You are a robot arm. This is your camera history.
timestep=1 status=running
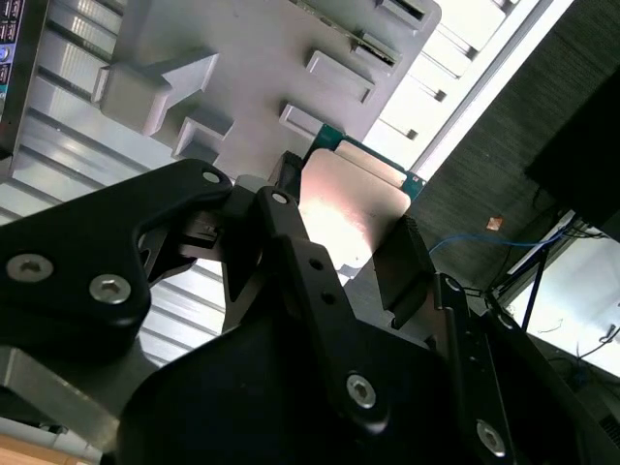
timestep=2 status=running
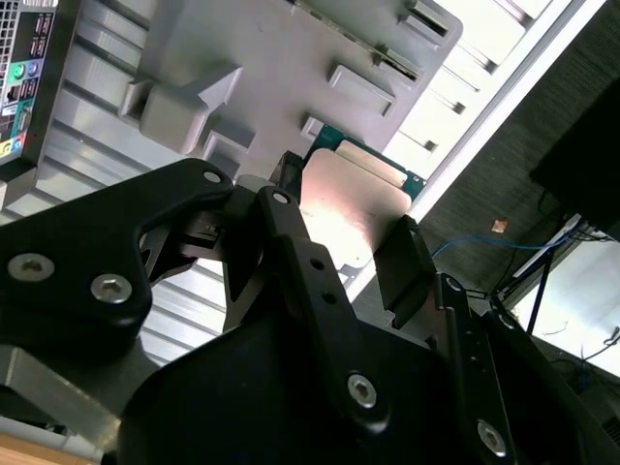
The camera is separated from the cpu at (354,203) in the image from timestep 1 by 0.150 m.
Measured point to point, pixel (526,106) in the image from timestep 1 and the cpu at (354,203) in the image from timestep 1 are 1.230 m apart.
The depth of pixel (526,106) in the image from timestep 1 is 1.139 m.
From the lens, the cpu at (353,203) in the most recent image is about 0.151 m away.
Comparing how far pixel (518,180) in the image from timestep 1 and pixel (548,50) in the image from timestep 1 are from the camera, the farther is pixel (518,180) in the image from timestep 1.
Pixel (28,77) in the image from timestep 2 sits 0.296 m from the camera.
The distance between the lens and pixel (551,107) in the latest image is 1.137 m.
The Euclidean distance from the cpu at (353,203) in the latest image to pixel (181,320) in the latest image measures 0.372 m.
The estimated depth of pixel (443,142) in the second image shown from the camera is 0.350 m.
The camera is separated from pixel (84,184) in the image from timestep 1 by 0.374 m.
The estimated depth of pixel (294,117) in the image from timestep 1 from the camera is 0.324 m.
